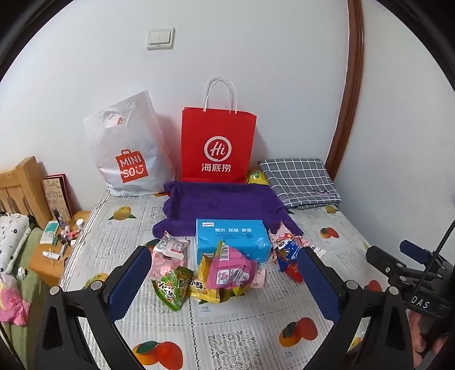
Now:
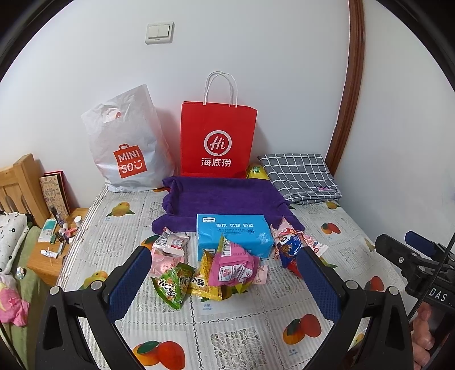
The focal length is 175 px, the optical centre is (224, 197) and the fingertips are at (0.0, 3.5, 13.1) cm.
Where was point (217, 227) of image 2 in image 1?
[216, 232]
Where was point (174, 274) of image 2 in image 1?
[173, 277]
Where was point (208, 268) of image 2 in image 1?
[206, 271]
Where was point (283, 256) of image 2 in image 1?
[280, 260]
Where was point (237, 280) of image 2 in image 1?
[234, 284]
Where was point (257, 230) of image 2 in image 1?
[255, 234]
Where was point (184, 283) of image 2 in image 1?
[183, 286]
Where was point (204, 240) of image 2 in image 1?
[203, 244]
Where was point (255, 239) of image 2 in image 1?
[253, 244]
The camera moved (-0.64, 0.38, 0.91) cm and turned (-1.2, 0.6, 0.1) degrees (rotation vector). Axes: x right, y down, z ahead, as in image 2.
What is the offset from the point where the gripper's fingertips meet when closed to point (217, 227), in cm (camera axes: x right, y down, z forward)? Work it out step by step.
Same point in image 1: (216, 232)
Lens distortion: small
Without the rotation = (216, 232) rotated by (1.2, -0.6, -0.1) degrees = (214, 228)
Parallax in x = 214 - 217 = -3 px, too small to triangulate
Estimated depth ≈ 34.7 cm
Right of the camera = (x - centre x) * depth / focal length = (217 - 224) * 34.7 / 175 = -1.4 cm
Down from the camera = (y - centre y) * depth / focal length = (227 - 197) * 34.7 / 175 = 5.9 cm
Offset = (right, down, depth) - fingertips = (-1.4, 5.9, 34.7) - (0.0, 3.5, 13.1) = (-1.4, 2.4, 21.6) cm
Would the fingertips close on that exact spot? no
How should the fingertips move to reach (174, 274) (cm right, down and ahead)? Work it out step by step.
Same point in image 1: (173, 277)
Lens distortion: too large to triangulate
Estimated depth ≈ 24.7 cm
Right of the camera ≈ -7.8 cm
Down from the camera ≈ 12.0 cm
Offset = (right, down, depth) - fingertips = (-7.8, 12.0, 24.7) - (0.0, 3.5, 13.1) = (-7.8, 8.5, 11.6) cm
Would the fingertips close on that exact spot? no
